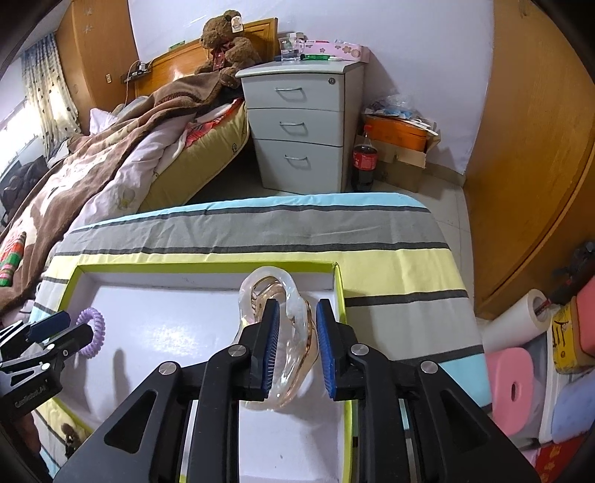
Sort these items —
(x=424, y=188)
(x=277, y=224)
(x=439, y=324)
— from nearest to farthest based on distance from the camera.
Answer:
(x=439, y=324), (x=277, y=224), (x=424, y=188)

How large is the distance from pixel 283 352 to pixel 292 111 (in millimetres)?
819

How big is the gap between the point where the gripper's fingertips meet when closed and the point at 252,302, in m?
0.03

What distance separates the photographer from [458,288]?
160 mm

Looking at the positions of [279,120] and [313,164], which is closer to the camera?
[279,120]

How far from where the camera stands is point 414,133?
0.79 meters

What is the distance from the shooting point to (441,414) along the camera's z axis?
0.04m

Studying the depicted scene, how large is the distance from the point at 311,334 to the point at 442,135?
1254 mm

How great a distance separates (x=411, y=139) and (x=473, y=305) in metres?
0.71

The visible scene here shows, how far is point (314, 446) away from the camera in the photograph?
103 millimetres

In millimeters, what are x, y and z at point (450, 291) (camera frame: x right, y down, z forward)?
(130, 36, 159)

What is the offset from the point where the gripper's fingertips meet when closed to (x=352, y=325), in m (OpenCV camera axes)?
(0.039, 0.018, 0.025)

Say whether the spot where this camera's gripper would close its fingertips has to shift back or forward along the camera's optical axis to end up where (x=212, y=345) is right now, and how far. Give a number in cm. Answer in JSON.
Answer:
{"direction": "forward", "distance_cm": 2.0}

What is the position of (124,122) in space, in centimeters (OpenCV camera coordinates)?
(-90.5, -67.2, 80.5)

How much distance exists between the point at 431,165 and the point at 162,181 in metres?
1.27

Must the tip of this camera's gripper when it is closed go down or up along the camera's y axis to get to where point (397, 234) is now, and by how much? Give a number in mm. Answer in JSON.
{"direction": "up", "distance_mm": 50}

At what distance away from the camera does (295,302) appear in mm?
129

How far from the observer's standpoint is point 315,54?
70.6 centimetres

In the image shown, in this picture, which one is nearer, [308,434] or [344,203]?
[308,434]

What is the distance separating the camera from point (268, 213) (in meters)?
0.23

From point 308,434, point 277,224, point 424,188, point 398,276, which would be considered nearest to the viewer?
point 308,434

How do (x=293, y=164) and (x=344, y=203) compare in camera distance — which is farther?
(x=293, y=164)

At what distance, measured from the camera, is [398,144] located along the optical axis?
2.797 ft

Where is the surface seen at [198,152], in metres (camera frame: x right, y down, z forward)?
(-0.337, -0.339, 0.694)

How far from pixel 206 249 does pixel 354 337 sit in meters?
0.17

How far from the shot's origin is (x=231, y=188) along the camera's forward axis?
3.543ft

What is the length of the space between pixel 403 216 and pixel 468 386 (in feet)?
0.57
